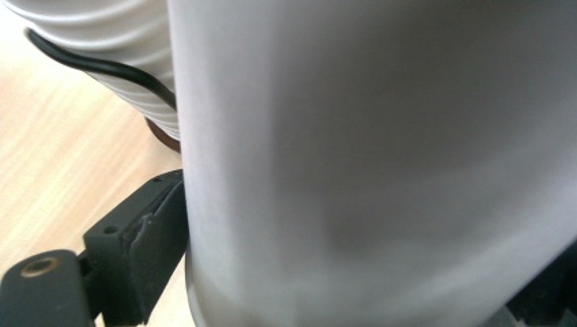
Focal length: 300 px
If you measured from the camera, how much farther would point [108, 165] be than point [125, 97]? 9.2cm.
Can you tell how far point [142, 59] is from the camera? 13.1cm.
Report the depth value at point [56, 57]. 13.0cm.
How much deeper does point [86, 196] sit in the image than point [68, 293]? 19.9cm.
